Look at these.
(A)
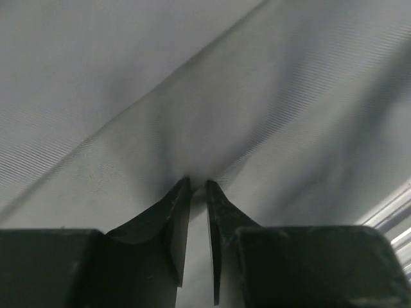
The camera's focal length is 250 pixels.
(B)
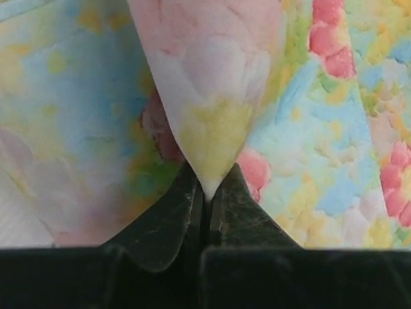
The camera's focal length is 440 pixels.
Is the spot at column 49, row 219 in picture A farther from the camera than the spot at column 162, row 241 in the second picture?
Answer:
Yes
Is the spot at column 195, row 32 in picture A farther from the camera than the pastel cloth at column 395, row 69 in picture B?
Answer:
No
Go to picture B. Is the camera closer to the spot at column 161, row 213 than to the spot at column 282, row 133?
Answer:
Yes
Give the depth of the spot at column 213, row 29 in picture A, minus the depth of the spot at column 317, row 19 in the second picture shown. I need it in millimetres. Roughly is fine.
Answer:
-35 mm
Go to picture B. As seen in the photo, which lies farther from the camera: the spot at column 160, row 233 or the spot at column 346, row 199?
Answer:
The spot at column 346, row 199
